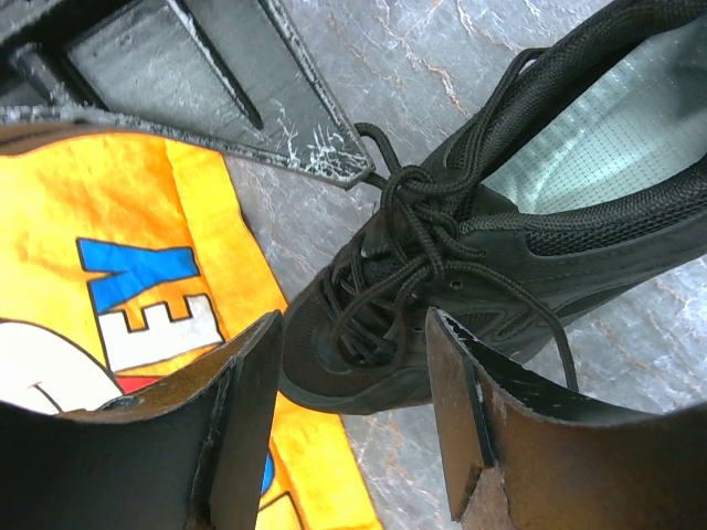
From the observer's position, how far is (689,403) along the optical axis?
197mm

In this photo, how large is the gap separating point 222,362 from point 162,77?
82 millimetres

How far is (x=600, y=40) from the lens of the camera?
0.412 ft

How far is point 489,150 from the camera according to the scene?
0.14 meters

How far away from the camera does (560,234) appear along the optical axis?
13.1 centimetres

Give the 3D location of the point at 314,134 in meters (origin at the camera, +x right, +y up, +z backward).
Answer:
(-0.014, 0.040, -0.131)

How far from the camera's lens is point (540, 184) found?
0.605ft

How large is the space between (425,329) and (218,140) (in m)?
0.10

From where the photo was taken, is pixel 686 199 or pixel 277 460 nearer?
pixel 686 199

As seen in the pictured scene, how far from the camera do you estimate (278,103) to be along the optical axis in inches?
5.00

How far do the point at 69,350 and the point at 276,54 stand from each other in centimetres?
23.3

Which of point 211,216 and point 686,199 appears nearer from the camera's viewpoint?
point 686,199

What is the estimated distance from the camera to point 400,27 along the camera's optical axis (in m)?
0.26

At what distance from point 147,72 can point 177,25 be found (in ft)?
0.05

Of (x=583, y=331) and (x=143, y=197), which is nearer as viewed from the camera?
(x=583, y=331)

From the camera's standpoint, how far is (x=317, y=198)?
29.7 centimetres

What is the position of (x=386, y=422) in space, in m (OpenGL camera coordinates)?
(0.017, -0.102, -0.284)

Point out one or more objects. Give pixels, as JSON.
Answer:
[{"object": "bunched laces", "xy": [411, 215]}]
